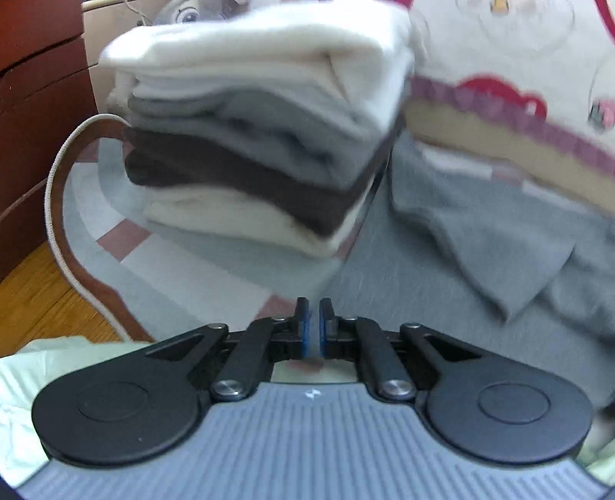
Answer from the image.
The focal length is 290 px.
Q1. what's the real distance the point at (436, 117) to the point at (427, 365)
(in m) Leave out the unit.
A1. 0.538

Q2. What depth would a depth sensor at the camera report for the point at (501, 99), in m? Leave out the unit.
A2. 0.400

Q3. Checking: how far is the point at (496, 359) from my camera right now, in m? Leave out the unit.
A3. 0.064

